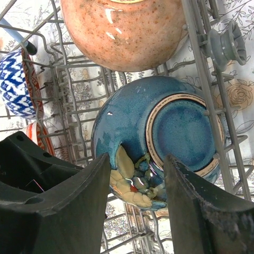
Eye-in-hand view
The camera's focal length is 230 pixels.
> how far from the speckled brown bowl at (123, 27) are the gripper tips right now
about 10.1 centimetres
